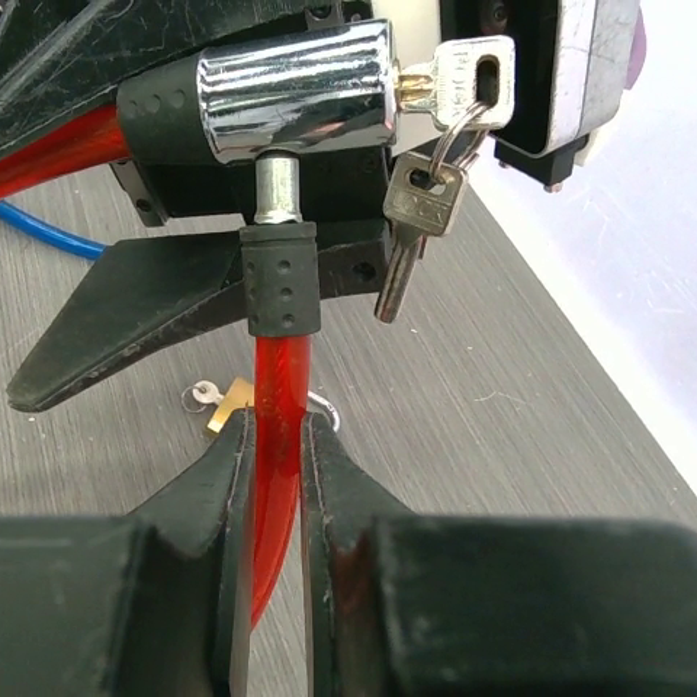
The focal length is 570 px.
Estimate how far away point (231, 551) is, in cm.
8.0
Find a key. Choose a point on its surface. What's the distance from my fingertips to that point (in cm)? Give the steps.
Where the fingertips would meet: pixel (278, 423), depth: about 14.9 cm
Key: pixel (471, 71), depth: about 11.1 cm
Forward = object depth - fingertip depth = 11.1 - 14.9 = -3.8 cm
Right of the fingertips: about 3.8 cm
Down from the fingertips: about -7.3 cm
Distance = sqrt(forward^2 + right^2 + down^2) = sqrt((-3.8)^2 + 3.8^2 + (-7.3)^2) = 9.1 cm
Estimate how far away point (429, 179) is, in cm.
12.7
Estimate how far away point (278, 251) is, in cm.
12.3
